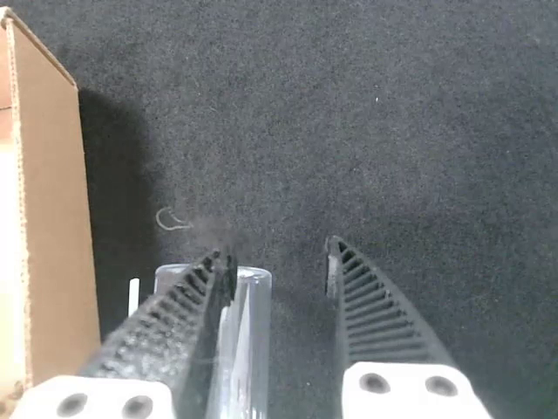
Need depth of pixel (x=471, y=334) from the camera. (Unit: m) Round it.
0.15

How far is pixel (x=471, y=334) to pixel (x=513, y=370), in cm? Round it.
2

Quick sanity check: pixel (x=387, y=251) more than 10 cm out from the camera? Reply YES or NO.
YES.

